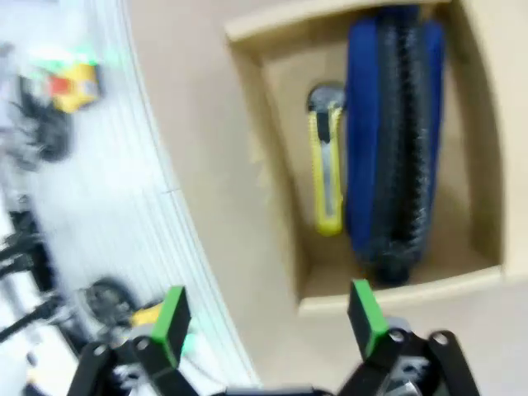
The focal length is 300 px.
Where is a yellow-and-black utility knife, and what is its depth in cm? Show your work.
Position in the image: (326, 176)
Edge pixels: (325, 83), (325, 235)
Size in pixels = 235 - 83 = 152 px
Real size ≈ 15.3 cm
Depth = focal length * real size / size in pixels = 300 * 15.3 / 152 = 30.2 cm
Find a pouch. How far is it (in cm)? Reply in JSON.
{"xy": [396, 140], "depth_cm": 17.6}
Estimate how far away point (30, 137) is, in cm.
54.0
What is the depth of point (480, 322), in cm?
27.8
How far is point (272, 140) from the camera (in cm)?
25.9
